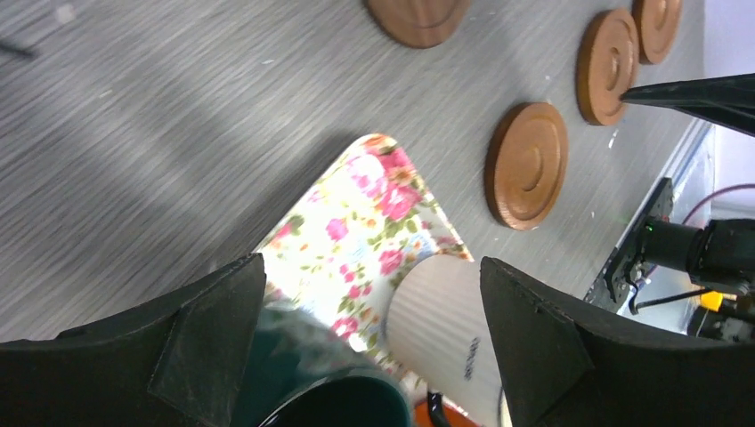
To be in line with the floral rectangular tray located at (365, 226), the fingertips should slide 5 millimetres left.
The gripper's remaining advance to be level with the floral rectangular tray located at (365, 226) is 66 millimetres.
